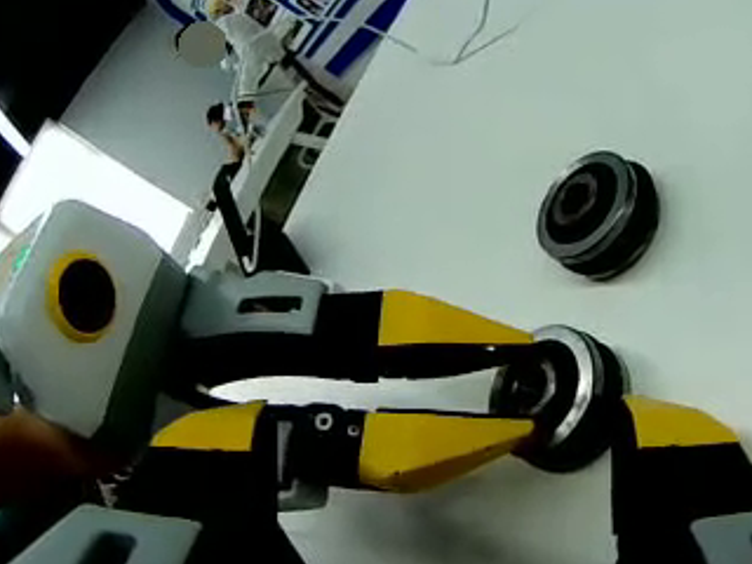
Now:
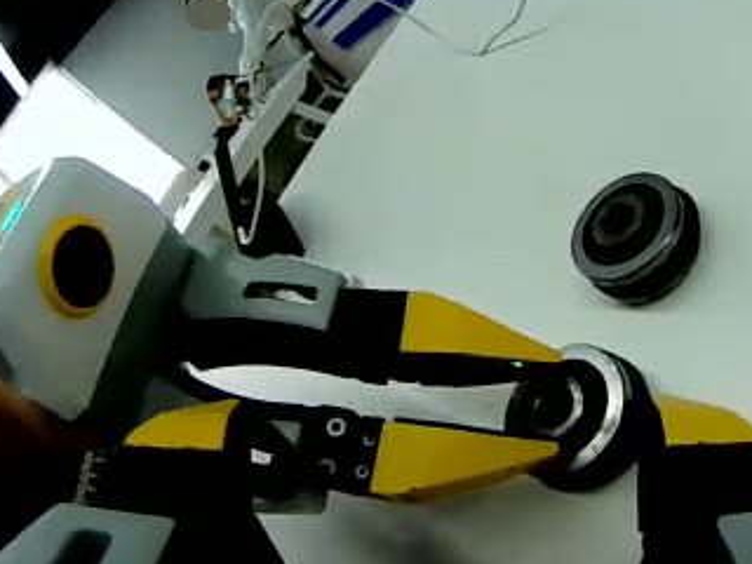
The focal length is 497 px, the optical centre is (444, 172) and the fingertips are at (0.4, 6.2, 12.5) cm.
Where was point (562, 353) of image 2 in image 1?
[535, 335]
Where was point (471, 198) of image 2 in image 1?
[449, 200]
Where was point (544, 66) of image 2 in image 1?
[508, 67]
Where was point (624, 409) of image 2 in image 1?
[594, 384]
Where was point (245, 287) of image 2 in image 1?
[238, 304]
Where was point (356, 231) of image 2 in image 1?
[352, 249]
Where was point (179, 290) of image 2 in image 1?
[179, 313]
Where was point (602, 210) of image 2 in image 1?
[562, 192]
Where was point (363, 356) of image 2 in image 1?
[345, 354]
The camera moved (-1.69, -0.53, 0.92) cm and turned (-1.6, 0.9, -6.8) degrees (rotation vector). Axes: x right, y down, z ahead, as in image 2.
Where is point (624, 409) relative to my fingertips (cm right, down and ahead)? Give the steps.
In image 1: (594, 384)
Lens distortion: too large to triangulate
Depth by eye: about 11.2 cm
Right of the camera: about 4.7 cm
Down from the camera: about 6.1 cm
From the fingertips = (right, down, depth) - fingertips = (4.7, 6.1, 11.2) - (0.4, 6.2, 12.5) = (4.3, -0.1, -1.3) cm
Would the fingertips close on that exact spot? maybe
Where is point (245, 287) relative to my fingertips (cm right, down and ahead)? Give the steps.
In image 1: (238, 304)
Lens distortion: too large to triangulate
Depth by eye: about 15.0 cm
Right of the camera: about -6.5 cm
Down from the camera: about 3.8 cm
From the fingertips = (right, down, depth) - fingertips = (-6.5, 3.8, 15.0) - (0.4, 6.2, 12.5) = (-6.9, -2.4, 2.5) cm
Would the fingertips close on that exact spot? no
